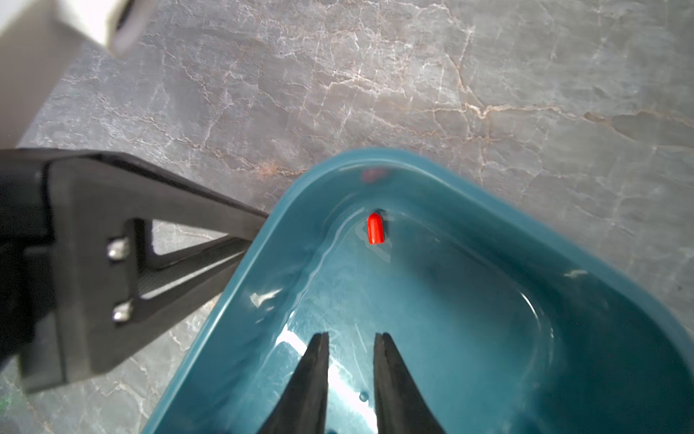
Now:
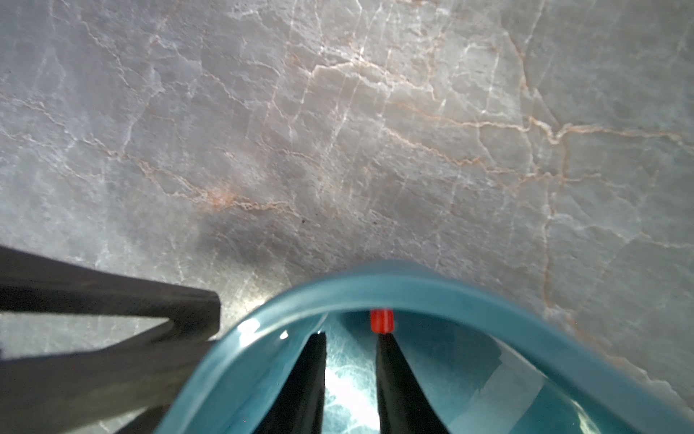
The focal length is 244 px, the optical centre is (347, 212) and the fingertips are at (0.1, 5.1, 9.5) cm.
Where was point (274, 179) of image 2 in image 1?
[303, 154]
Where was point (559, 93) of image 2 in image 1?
[482, 88]
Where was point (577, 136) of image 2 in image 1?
[495, 112]
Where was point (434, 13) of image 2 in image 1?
[403, 47]
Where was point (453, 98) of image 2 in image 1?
[417, 96]
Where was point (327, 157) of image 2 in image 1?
[338, 138]
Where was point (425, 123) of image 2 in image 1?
[400, 112]
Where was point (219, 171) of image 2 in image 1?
[267, 152]
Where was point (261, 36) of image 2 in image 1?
[296, 67]
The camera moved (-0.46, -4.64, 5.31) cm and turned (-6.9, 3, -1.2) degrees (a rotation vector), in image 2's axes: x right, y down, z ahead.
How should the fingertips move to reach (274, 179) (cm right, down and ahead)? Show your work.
Same point in image 1: (303, 154)
Lens distortion: small
Without the rotation = (303, 154) rotated by (6.9, -3, 1.2) degrees = (289, 120)
Parallax in y = 120 - 179 = -59 px
Pixels from centre = 120 - 212 = -92 px
Depth = (focal length × move down - pixels from centre × move ahead) / parallax = (244 × (-4.64) - (-92) × 5.31) / (-59) = (-1132.16 - (-488.52)) / (-59) = -643.64 / (-59) = 10.9 cm
Right of the camera = (x - centre x) × depth / focal length = (274 - 347) × 10.9 / 244 = -3.3 cm
Down from the camera = (y - centre y) × depth / focal length = (179 - 212) × 10.9 / 244 = -1.5 cm
From the fingertips = (right, down, depth) - fingertips = (-3.3, -1.5, 10.9) - (0.1, 5.1, 9.5) = (-3.4, -6.6, 1.4) cm
Between the fingers? no
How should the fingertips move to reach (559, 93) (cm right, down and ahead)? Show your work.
Same point in image 1: (482, 88)
Lens distortion: small
Without the rotation = (482, 88) rotated by (6.9, -3, 1.2) degrees = (478, 56)
Parallax in x = 478 - 559 = -81 px
Pixels from centre = 478 - 347 = 131 px
Depth = (focal length × move right - pixels from centre × move ahead) / parallax = (244 × (-0.46) - 131 × 5.31) / (-81) = (-112.24 - 695.61) / (-81) = -807.85 / (-81) = 10.0 cm
Right of the camera ≈ 8.7 cm
Down from the camera ≈ -4.5 cm
From the fingertips = (right, down, depth) - fingertips = (8.7, -4.5, 10.0) - (0.1, 5.1, 9.5) = (8.6, -9.6, 0.5) cm
Between the fingers? no
